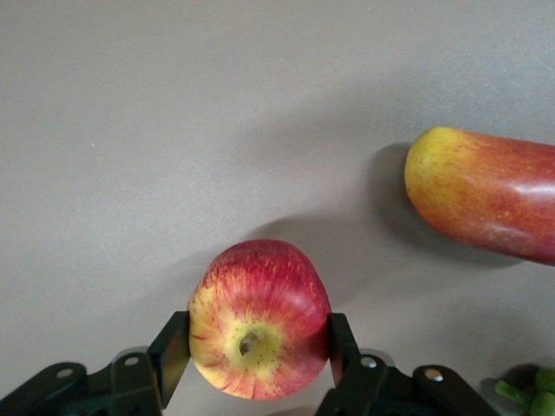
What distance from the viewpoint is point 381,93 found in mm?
215

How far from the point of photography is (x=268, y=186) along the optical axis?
22.5cm

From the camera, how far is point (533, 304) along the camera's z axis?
0.746ft

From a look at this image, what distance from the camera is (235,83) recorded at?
0.218 meters

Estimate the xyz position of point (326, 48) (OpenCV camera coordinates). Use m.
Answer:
(0.030, -0.104, 0.214)

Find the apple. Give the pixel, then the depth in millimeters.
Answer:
(258, 319), 142 millimeters

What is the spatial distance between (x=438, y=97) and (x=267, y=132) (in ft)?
0.368

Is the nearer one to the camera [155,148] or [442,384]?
[442,384]

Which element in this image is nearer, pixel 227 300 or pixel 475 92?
pixel 227 300

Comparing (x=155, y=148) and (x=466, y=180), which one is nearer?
(x=466, y=180)

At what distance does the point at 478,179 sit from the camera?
170 millimetres

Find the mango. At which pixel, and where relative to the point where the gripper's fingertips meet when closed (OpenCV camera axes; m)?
[486,194], offset (0.115, -0.071, 0.005)

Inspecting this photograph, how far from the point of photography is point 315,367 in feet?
0.487

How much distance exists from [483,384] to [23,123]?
1.200 feet

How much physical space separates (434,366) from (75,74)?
0.851 feet

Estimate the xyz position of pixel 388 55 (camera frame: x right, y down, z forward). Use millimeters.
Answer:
(69, -99, 213)

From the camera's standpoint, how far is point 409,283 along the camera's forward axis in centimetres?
22.9

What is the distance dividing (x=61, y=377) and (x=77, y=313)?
0.162 meters

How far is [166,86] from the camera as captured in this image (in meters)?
0.220
